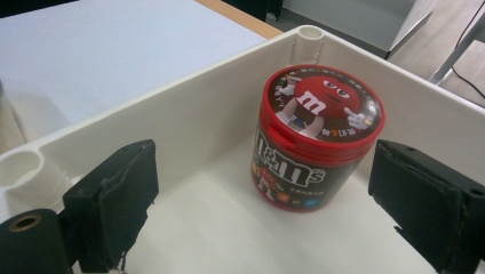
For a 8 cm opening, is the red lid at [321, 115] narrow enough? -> Yes
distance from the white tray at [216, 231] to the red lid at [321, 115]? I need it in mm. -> 96 mm
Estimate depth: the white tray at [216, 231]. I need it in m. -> 0.16 m
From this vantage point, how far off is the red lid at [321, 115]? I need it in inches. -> 5 in
